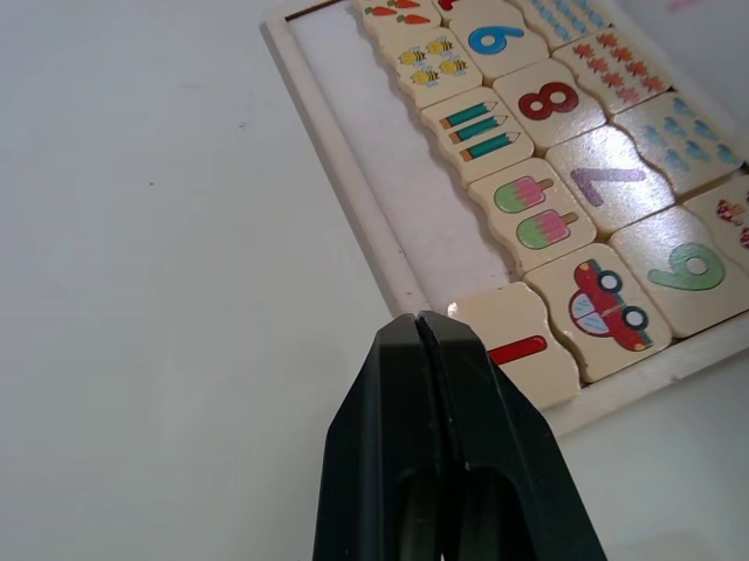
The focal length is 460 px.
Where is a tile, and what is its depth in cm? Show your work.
Location: (604, 318)
Opposite edges: (569, 254), (630, 364)
Span in the image = √((630 - 569)² + (364 - 254)²) = 126 px
Physical span ≈ 3.6 cm
Depth = focal length · physical span / span in the image = 460 · 3.6 / 126 = 13.1 cm
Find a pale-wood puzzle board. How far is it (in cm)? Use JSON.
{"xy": [433, 251], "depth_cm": 14.7}
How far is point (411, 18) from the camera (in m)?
0.19
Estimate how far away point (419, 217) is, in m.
0.15
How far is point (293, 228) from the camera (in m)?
0.16
